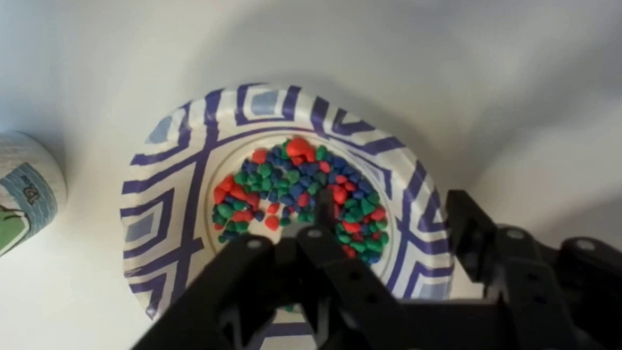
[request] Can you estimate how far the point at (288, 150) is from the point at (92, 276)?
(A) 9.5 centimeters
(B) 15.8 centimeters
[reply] B
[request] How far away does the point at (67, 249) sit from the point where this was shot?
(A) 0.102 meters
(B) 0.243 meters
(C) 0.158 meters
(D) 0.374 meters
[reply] B
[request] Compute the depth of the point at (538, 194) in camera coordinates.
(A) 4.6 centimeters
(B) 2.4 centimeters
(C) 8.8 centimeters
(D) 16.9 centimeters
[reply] D
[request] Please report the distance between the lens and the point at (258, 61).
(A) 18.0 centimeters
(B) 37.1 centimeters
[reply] A
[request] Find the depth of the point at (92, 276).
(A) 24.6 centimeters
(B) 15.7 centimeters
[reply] A
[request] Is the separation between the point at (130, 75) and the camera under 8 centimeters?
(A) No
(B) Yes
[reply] A
